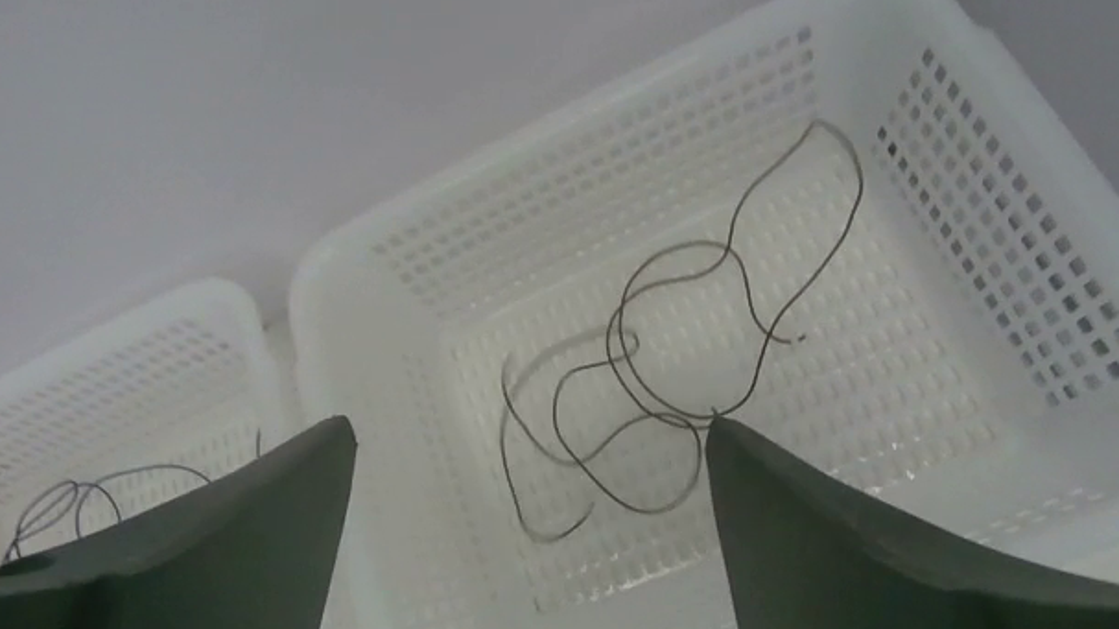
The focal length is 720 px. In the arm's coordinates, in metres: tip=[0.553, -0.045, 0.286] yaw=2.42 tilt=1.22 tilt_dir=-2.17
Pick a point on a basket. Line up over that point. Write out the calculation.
Basket: at (972, 189)
Going straight down, the gripper lands at: (690, 531)
Gap right in the image: about 0.154 m
Gap up in the image: about 0.153 m
Image right, in the arm's axes = (cos(yaw), sin(yaw)) = (cos(2.42), sin(2.42)) = (-0.751, 0.661)
Image up, in the arm's axes = (-sin(yaw), cos(yaw)) = (-0.661, -0.751)
Move = gap right * image right + gap up * image up = 0.154 * (-0.751, 0.661) + 0.153 * (-0.661, -0.751) = (-0.217, -0.013) m
Target = tip + move = (0.553, -0.045) + (-0.217, -0.013) = (0.336, -0.058) m
Distance to move = sqrt((-0.217)^2 + (-0.013)^2) = 0.217 m
Already lined up (within 0.02 m)? 0.217 >= 0.02, so no
